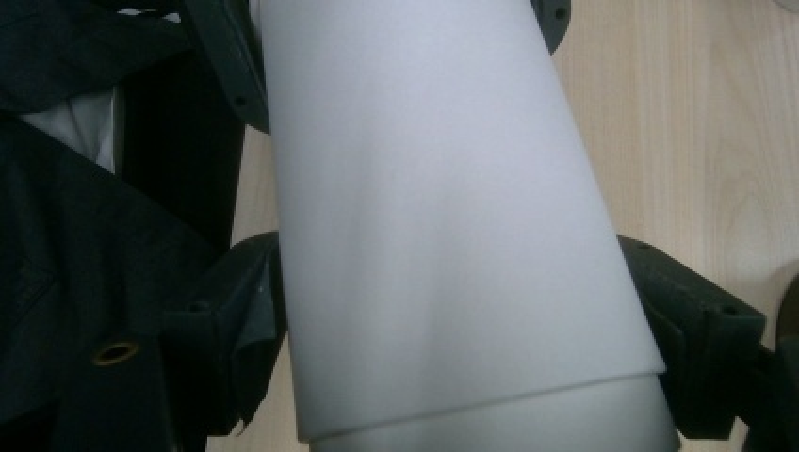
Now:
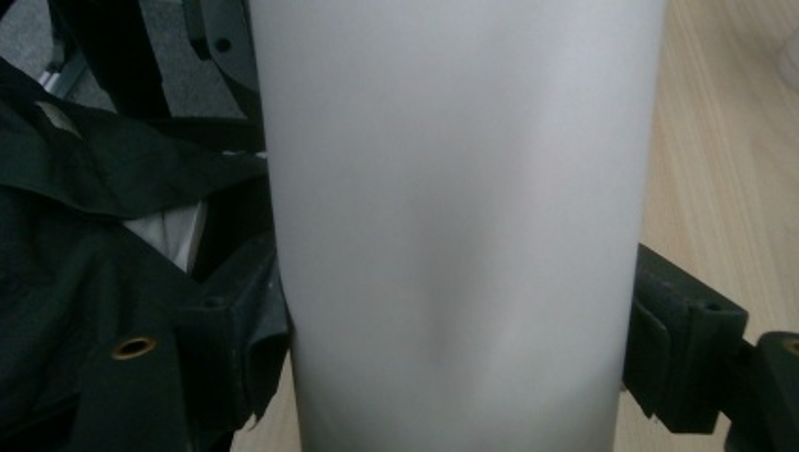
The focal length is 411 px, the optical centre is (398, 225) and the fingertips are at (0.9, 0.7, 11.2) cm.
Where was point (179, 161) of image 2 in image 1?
[72, 27]
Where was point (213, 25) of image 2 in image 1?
out of view
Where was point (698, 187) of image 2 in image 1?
[654, 97]
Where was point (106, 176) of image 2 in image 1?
out of view
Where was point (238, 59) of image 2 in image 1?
out of view
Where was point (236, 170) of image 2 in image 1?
[152, 44]
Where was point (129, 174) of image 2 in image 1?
[5, 46]
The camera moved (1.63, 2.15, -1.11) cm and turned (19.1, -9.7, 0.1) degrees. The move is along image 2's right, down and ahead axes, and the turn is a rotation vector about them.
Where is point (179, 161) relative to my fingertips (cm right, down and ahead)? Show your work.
Same point in image 1: (72, 27)
Lens distortion: small
With the camera's turn undone = (72, 27) rotated by (-19.1, 9.7, -0.1) degrees = (194, 189)
Shift in y = 189 − 161 = 28 px
Pixels from centre = 189 − 225 = -36 px
Depth = (focal length × move down − pixels from centre × move ahead) ÷ shift = (411 × 2.15 − (-36) × (-1.11)) ÷ 28 = (883.65 − 39.96) ÷ 28 = 843.69 ÷ 28 = 30.1 cm
Right of the camera = (x − centre x) × depth ÷ focal length = (179 − 398) × 30.1 ÷ 411 = -16.0 cm
Down from the camera = (y − centre y) × depth ÷ focal length = (161 − 225) × 30.1 ÷ 411 = -4.7 cm
From the fingertips = (right, down, depth) − fingertips = (-16.0, -4.7, 30.1) − (0.9, 0.7, 11.2) = (-16.9, -5.4, 18.9) cm
Between the fingers? no
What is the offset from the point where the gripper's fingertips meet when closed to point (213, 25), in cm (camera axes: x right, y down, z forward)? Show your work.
Same point in image 1: out of view, so can't triangulate
Estimated depth ≈ 11.7 cm
Right of the camera = (x − centre x) × depth ÷ focal length = (213 − 398) × 11.7 ÷ 411 = -5.3 cm
Down from the camera = (y − centre y) × depth ÷ focal length = (25 − 225) × 11.7 ÷ 411 = -5.7 cm
From the fingertips = (right, down, depth) − fingertips = (-5.3, -5.7, 11.7) − (0.9, 0.7, 11.2) = (-6.2, -6.4, 0.5) cm
Between the fingers? no
